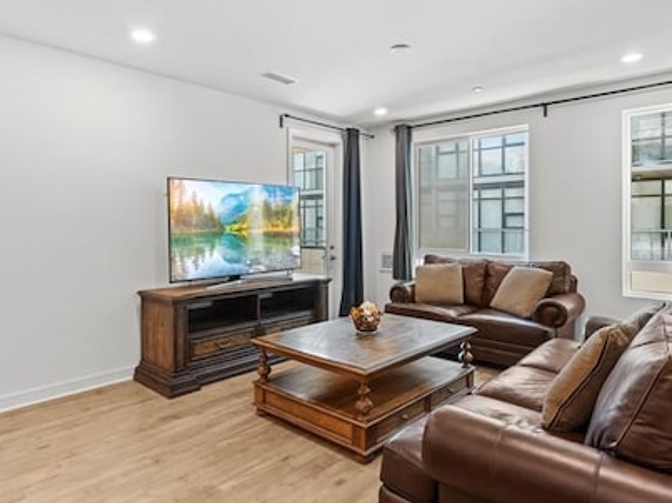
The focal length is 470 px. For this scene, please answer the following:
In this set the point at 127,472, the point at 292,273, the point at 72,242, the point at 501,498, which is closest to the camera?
the point at 501,498

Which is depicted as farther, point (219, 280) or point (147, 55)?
point (219, 280)

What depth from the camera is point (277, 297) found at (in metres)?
4.77

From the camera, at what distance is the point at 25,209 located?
3159 millimetres

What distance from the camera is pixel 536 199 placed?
4889 millimetres

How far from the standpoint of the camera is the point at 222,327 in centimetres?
389

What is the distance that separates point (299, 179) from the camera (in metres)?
6.03

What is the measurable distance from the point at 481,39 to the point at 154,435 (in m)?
3.37

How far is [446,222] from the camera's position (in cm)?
569

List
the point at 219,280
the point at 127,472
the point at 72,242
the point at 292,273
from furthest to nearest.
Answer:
the point at 292,273
the point at 219,280
the point at 72,242
the point at 127,472

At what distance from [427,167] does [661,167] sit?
92.3 inches

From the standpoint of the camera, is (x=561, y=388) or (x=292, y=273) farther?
(x=292, y=273)

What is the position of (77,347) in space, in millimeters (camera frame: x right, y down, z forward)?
(-1967, 720, 3472)

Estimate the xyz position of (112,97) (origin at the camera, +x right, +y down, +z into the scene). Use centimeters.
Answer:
(-179, -124, 358)

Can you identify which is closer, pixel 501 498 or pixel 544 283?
pixel 501 498

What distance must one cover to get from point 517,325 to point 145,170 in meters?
3.37

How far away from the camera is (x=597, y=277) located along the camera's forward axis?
4565 mm

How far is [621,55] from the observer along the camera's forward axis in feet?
12.0

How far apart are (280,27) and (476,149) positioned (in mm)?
3088

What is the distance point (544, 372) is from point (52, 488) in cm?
260

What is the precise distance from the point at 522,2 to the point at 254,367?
3.29 m

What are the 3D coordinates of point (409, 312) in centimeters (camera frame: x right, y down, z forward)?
(69, 57, 457)

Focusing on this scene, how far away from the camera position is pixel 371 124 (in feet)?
19.6
